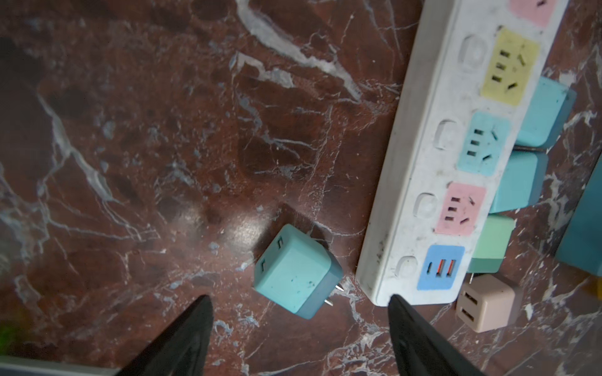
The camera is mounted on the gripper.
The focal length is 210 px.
> Which is the far one, the point at (406, 332) or the point at (167, 157)?
point at (167, 157)
> Any idea how far the point at (454, 334) is from the point at (67, 122)? (in mm) Leave out the unit.
362
> Depth order question: does the point at (536, 293) come after the point at (240, 34) going away from the camera?
Yes.
> Out of the point at (454, 334) and the point at (418, 137), which is closer in?
point at (418, 137)
> Is the point at (67, 122) less than 200 millimetres away from where the picture was taken?
Yes.
> What is the Euclidean distance between the point at (240, 34) and the point at (536, 293)? (in mm) Leave out the unit.
395
> need distance the point at (167, 157) to the point at (418, 137)
(in mm) Leave out the unit.
145
